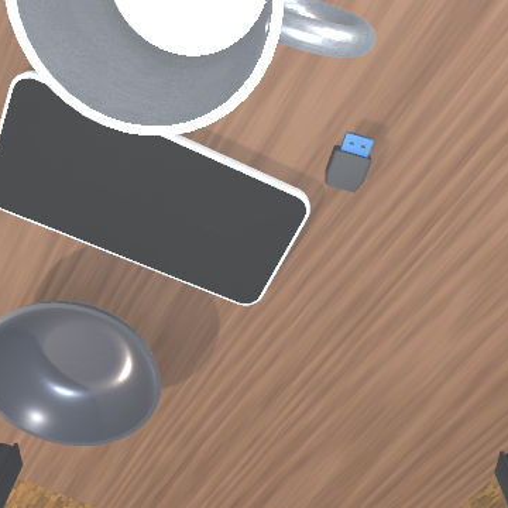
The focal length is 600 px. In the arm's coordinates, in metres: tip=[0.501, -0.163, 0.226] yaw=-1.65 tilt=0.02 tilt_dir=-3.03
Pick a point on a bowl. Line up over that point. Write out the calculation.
Bowl: at (68, 373)
Where the gripper would land: (263, 140)
Error right in the image ≈ -0.117 m
Error up in the image ≈ -0.151 m
Image right, in the arm's axes = (cos(yaw), sin(yaw)) = (cos(-1.65), sin(-1.65)) = (-0.079, -0.997)
Image up, in the arm's axes = (-sin(yaw), cos(yaw)) = (0.997, -0.079)
Move = error right · image right + error up · image up = -0.117 · (-0.079, -0.997) + (-0.151) · (0.997, -0.079) = (-0.141, 0.129) m
Goal = tip + move = (0.501, -0.163) + (-0.141, 0.129) = (0.360, -0.034) m
Length of the move = √((-0.141)² + 0.129²) = 0.191 m
Lined up before the move (within 0.02 m)? 0.191 ≥ 0.02, so no
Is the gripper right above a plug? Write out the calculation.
Plug: at (349, 162)
Where the gripper would land: (263, 140)
Error right in the image ≈ 0.043 m
Error up in the image ≈ -0.008 m
Image right, in the arm's axes = (cos(yaw), sin(yaw)) = (cos(-1.65), sin(-1.65)) = (-0.079, -0.997)
Image up, in the arm's axes = (-sin(yaw), cos(yaw)) = (0.997, -0.079)
Move = error right · image right + error up · image up = 0.043 · (-0.079, -0.997) + (-0.008) · (0.997, -0.079) = (-0.011, -0.042) m
Goal = tip + move = (0.501, -0.163) + (-0.011, -0.042) = (0.490, -0.205) m
Length of the move = √((-0.011)² + (-0.042)²) = 0.043 m
Lined up (within 0.02 m)? 0.043 ≥ 0.02, so no
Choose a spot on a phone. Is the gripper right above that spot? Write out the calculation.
Phone: at (141, 195)
Where the gripper would land: (263, 140)
Error right in the image ≈ -0.062 m
Error up in the image ≈ -0.028 m
Image right, in the arm's axes = (cos(yaw), sin(yaw)) = (cos(-1.65), sin(-1.65)) = (-0.079, -0.997)
Image up, in the arm's axes = (-sin(yaw), cos(yaw)) = (0.997, -0.079)
Move = error right · image right + error up · image up = -0.062 · (-0.079, -0.997) + (-0.028) · (0.997, -0.079) = (-0.023, 0.064) m
Goal = tip + move = (0.501, -0.163) + (-0.023, 0.064) = (0.478, -0.099) m
Length of the move = √((-0.023)² + 0.064²) = 0.068 m
Lined up (within 0.02 m)? 0.068 ≥ 0.02, so no
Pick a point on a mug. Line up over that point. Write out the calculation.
Mug: at (172, 52)
Where the gripper would land: (263, 140)
Error right in the image ≈ -0.043 m
Error up in the image ≈ 0.042 m
Image right, in the arm's axes = (cos(yaw), sin(yaw)) = (cos(-1.65), sin(-1.65)) = (-0.079, -0.997)
Image up, in the arm's axes = (-sin(yaw), cos(yaw)) = (0.997, -0.079)
Move = error right · image right + error up · image up = -0.043 · (-0.079, -0.997) + 0.042 · (0.997, -0.079) = (0.045, 0.040) m
Goal = tip + move = (0.501, -0.163) + (0.045, 0.040) = (0.546, -0.123) m
Length of the move = √(0.045² + 0.040²) = 0.060 m
Lined up before the move (within 0.02 m)? 0.060 ≥ 0.02, so no
